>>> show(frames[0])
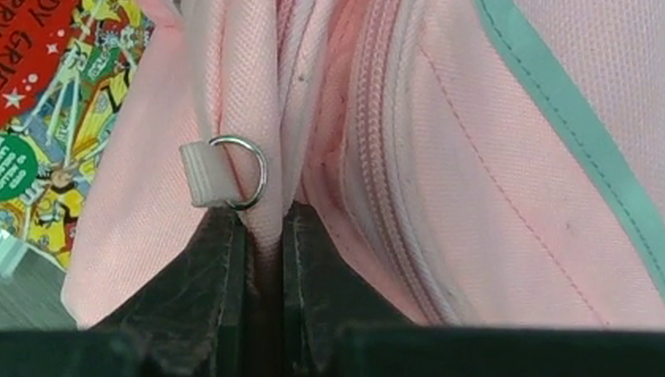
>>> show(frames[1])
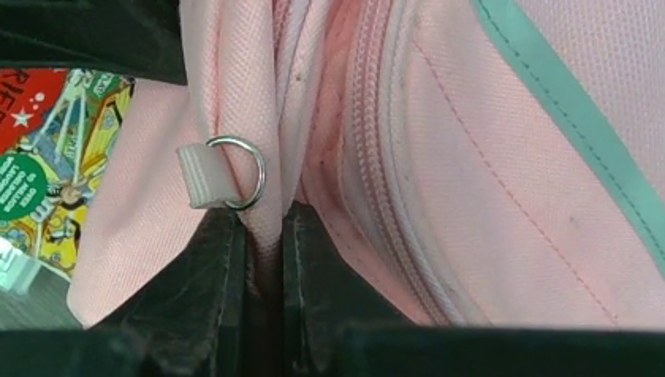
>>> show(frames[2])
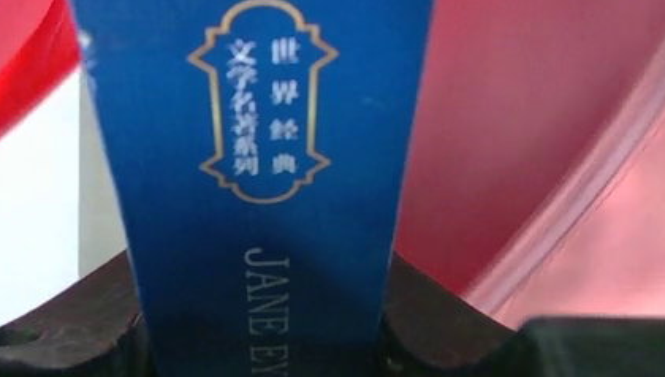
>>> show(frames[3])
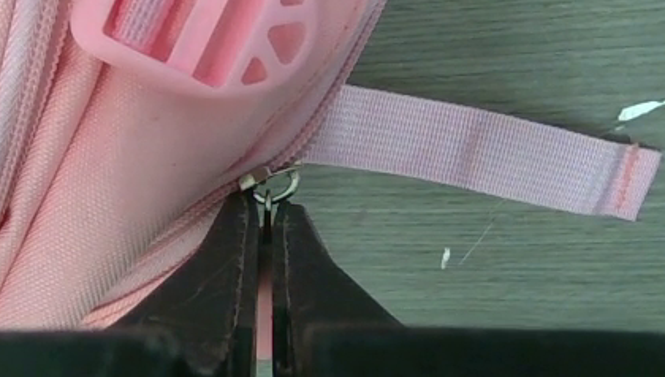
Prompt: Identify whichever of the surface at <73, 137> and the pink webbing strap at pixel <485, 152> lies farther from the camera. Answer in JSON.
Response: {"estimate": "pink webbing strap at pixel <485, 152>"}

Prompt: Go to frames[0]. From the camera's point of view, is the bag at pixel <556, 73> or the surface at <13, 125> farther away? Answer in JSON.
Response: {"estimate": "surface at <13, 125>"}

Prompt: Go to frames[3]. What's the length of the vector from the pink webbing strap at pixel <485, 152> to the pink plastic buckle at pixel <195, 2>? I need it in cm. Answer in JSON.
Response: {"estimate_cm": 15.2}

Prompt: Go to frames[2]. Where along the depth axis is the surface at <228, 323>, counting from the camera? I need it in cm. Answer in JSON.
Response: {"estimate_cm": 7.0}

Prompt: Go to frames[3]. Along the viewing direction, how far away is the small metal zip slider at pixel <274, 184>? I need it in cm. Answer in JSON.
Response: {"estimate_cm": 14.0}

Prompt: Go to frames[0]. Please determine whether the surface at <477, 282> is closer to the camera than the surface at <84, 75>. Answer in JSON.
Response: {"estimate": true}

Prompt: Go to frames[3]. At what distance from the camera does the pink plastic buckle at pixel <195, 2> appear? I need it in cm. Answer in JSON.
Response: {"estimate_cm": 11.3}

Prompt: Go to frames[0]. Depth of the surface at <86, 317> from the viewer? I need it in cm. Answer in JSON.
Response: {"estimate_cm": 16.1}

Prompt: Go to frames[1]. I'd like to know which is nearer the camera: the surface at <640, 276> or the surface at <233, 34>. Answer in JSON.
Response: {"estimate": "surface at <233, 34>"}

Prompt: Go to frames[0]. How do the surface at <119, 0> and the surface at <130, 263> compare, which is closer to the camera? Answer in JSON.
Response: {"estimate": "surface at <130, 263>"}

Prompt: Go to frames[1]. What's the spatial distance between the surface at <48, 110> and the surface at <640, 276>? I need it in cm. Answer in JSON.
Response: {"estimate_cm": 25.3}

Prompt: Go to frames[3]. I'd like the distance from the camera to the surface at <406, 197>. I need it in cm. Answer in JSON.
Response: {"estimate_cm": 25.7}

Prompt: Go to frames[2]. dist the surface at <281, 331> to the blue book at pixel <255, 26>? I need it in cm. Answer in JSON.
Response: {"estimate_cm": 3.6}

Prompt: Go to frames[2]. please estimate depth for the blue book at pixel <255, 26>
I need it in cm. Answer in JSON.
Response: {"estimate_cm": 4.5}

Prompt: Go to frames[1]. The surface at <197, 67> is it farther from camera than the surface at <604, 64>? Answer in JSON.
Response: {"estimate": false}

